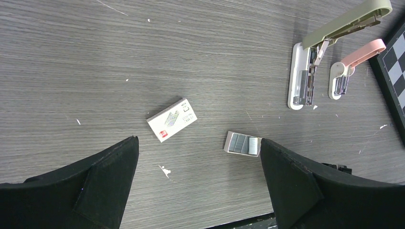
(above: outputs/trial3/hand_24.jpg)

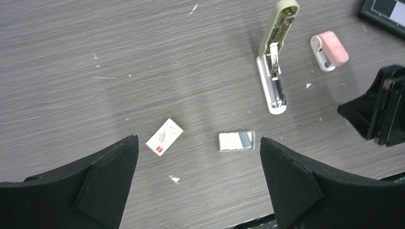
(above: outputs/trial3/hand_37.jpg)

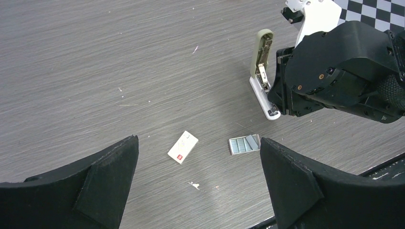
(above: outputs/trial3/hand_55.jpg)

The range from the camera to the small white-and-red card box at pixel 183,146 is 38 cm.
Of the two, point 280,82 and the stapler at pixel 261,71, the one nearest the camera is point 280,82.
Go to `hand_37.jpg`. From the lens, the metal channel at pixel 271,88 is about 34 cm away.
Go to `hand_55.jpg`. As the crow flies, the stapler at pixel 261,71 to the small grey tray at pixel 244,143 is 15 cm.
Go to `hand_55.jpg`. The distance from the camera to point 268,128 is 42 cm.
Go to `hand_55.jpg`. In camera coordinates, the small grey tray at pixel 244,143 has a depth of 39 cm.
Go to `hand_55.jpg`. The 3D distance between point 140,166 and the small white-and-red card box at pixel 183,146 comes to 9 cm.
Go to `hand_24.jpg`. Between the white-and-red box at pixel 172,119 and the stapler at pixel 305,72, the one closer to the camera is the white-and-red box.
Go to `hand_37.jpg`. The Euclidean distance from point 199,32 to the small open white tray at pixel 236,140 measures 19 cm.
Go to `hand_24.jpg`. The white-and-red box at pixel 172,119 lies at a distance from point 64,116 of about 12 cm.
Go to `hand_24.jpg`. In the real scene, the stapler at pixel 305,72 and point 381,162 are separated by 37 cm, point to point.
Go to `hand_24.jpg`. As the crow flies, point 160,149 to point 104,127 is 7 cm.
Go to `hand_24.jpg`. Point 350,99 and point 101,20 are 44 cm apart.
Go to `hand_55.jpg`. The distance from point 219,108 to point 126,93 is 19 cm.
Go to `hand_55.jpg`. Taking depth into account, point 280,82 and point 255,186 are 19 cm apart.
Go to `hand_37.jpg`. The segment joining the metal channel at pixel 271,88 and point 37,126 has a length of 39 cm.
